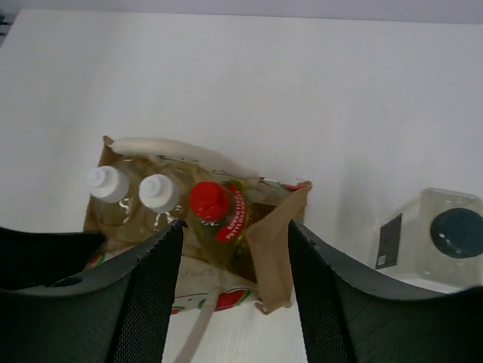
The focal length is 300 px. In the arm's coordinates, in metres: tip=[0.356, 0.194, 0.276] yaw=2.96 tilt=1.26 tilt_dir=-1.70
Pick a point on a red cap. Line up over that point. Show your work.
Red cap: pixel (209, 200)
Where the gripper would land: (254, 253)
Error right in the image ≈ -0.028 m
Error up in the image ≈ 0.032 m
Image right, in the arm's axes = (cos(yaw), sin(yaw)) = (cos(2.96), sin(2.96)) = (-0.984, 0.181)
Image up, in the arm's axes = (-sin(yaw), cos(yaw)) = (-0.181, -0.984)
Move = error right × image right + error up × image up = -0.028 × (-0.984, 0.181) + 0.032 × (-0.181, -0.984) = (0.022, -0.037) m
New position = tip + move = (0.356, 0.194) + (0.022, -0.037) = (0.378, 0.157) m
Length of the move = √(0.022² + (-0.037)²) = 0.043 m
Already lined up (within 0.02 m)? 0.043 ≥ 0.02, so no
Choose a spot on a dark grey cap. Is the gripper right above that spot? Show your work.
Dark grey cap: pixel (445, 238)
Where the gripper would land: (254, 253)
Error right in the image ≈ 0.138 m
Error up in the image ≈ 0.005 m
Image right, in the arm's axes = (cos(yaw), sin(yaw)) = (cos(2.96), sin(2.96)) = (-0.984, 0.181)
Image up, in the arm's axes = (-sin(yaw), cos(yaw)) = (-0.181, -0.984)
Move = error right × image right + error up × image up = 0.138 × (-0.984, 0.181) + 0.005 × (-0.181, -0.984) = (-0.137, 0.020) m
New position = tip + move = (0.356, 0.194) + (-0.137, 0.020) = (0.219, 0.214) m
Length of the move = √((-0.137)² + 0.020²) = 0.138 m
Lined up (within 0.02 m)? 0.138 ≥ 0.02, so no
